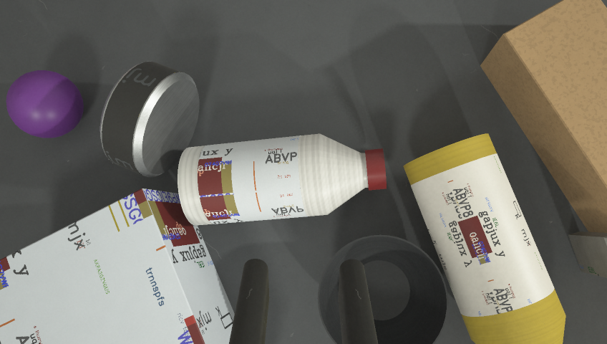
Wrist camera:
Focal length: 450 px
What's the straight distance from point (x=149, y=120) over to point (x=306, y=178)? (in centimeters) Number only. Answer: 12
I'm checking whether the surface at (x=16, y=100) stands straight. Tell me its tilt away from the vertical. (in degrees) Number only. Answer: 79
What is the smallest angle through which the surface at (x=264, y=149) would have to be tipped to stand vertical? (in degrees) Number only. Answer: 51
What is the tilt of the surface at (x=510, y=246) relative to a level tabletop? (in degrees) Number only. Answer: 16
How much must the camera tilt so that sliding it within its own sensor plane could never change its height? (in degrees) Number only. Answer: 10
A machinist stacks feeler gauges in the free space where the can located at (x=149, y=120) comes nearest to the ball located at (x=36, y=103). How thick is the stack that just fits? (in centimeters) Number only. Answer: 6
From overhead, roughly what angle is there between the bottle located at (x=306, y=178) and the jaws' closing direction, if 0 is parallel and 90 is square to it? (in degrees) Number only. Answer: 5
